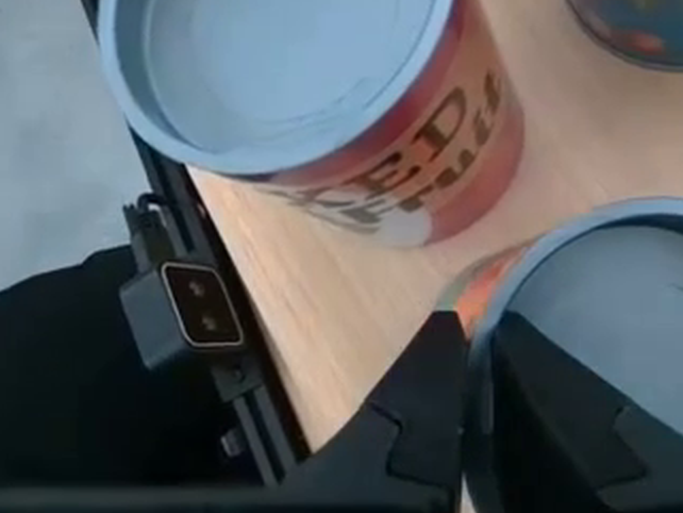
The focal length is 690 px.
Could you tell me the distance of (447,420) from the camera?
6.7cm

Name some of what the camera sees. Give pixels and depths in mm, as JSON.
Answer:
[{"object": "red-labelled can", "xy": [303, 20], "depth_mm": 114}]

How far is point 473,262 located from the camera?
177mm

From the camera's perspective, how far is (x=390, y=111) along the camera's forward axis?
10.1cm

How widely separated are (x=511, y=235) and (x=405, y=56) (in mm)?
83

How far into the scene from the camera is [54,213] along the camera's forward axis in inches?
53.07

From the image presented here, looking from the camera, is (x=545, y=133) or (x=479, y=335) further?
(x=545, y=133)

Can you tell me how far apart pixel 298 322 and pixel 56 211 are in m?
1.268

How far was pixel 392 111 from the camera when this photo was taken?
10.2 cm

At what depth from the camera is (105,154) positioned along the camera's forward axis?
1.319m

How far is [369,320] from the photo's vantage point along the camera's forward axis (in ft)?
0.606

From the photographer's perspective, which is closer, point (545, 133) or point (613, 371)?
point (613, 371)

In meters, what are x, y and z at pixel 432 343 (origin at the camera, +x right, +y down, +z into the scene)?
(0.012, 0.011, 0.086)

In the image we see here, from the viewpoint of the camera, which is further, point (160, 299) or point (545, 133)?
point (160, 299)

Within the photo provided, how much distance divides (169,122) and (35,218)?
4.466ft

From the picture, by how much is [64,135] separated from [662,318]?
1.398 m

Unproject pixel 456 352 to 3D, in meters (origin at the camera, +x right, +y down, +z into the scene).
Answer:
(0.014, 0.012, 0.083)

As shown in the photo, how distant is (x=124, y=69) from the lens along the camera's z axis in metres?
0.119
